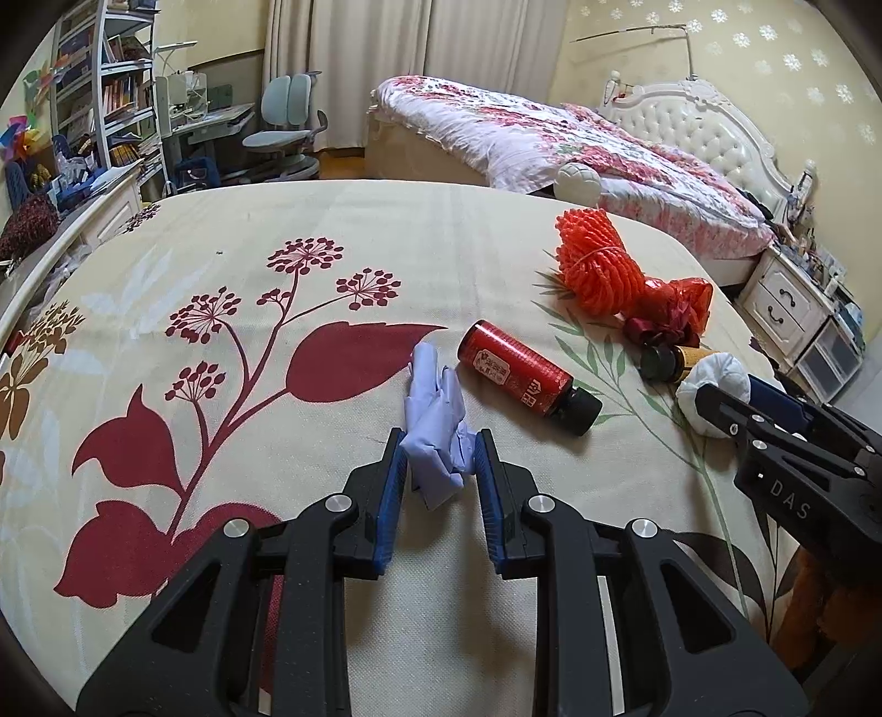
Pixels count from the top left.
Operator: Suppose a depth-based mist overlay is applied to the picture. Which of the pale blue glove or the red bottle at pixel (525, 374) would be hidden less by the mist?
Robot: the pale blue glove
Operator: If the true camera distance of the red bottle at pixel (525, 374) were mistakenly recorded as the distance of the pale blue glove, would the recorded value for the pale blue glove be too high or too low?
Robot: too high
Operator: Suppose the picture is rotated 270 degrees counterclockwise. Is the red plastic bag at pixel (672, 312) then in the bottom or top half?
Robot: bottom
